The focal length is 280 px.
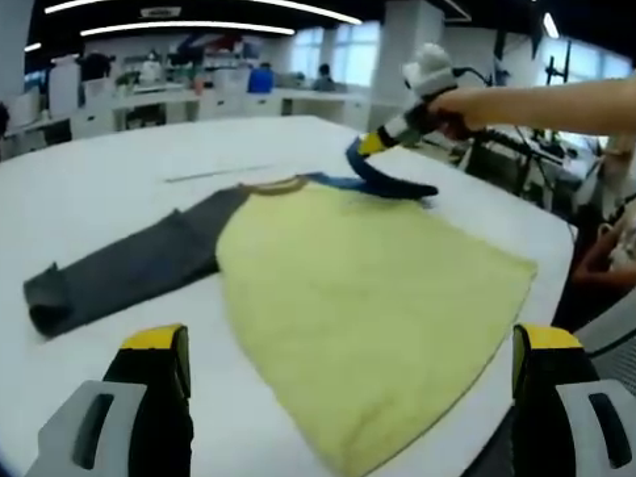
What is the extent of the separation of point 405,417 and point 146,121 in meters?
5.09

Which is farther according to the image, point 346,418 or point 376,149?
point 376,149

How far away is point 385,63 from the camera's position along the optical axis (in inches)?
149.05

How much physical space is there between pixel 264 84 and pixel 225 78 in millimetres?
421

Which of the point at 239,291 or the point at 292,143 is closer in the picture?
the point at 239,291

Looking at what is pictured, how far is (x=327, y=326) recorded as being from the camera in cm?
23.7

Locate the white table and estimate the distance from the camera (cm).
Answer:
(153, 164), 53.3 cm

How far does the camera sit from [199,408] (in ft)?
0.51

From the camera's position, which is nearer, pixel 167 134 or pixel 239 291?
pixel 239 291

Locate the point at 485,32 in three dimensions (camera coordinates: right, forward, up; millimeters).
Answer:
(2716, 3053, 3407)

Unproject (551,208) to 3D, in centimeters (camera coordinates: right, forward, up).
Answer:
(174.0, 154.8, 18.4)

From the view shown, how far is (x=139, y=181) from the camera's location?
45.3cm

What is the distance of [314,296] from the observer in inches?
10.52

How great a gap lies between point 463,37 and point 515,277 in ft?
17.05

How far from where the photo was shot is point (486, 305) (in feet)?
0.86

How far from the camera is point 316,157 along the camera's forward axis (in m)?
0.67

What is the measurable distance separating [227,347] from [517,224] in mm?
540

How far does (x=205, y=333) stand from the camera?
21.5cm
